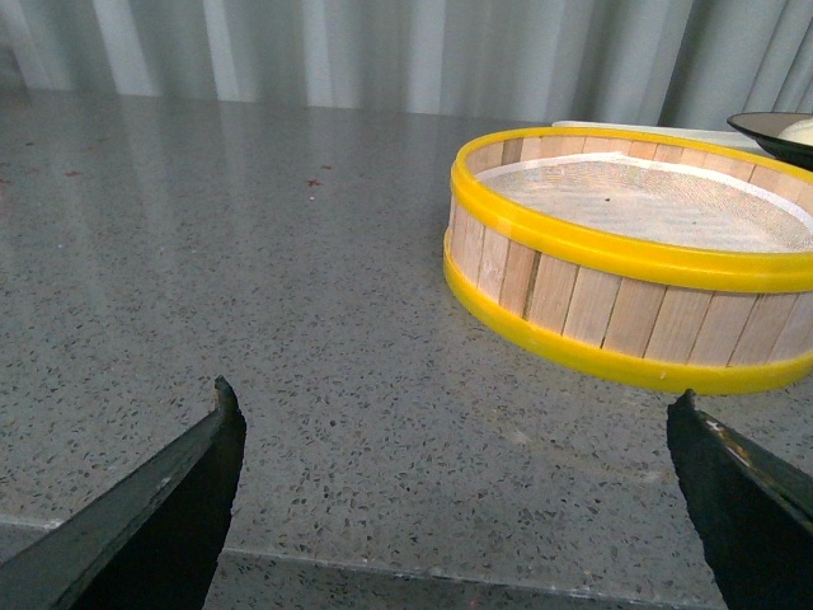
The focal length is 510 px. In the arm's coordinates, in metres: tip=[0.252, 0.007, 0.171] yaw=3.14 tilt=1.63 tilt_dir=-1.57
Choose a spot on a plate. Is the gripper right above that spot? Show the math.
Plate: at (792, 153)
Spot straight below the gripper: below the image
Gap right in the image ≈ 0.246 m
Gap up in the image ≈ 0.260 m
Image right, in the arm's axes = (cos(yaw), sin(yaw)) = (cos(3.14), sin(3.14)) = (-1.000, 0.002)
Image up, in the arm's axes = (-sin(yaw), cos(yaw)) = (-0.002, -1.000)
Move = gap right * image right + gap up * image up = 0.246 * (-1.000, 0.002) + 0.260 * (-0.002, -1.000) = (-0.247, -0.260) m
New position = tip + move = (0.252, 0.007) + (-0.247, -0.260) = (0.005, -0.253) m
Distance to move = sqrt((-0.247)^2 + (-0.260)^2) = 0.359 m
Lined up (within 0.02 m)? 0.359 >= 0.02, so no
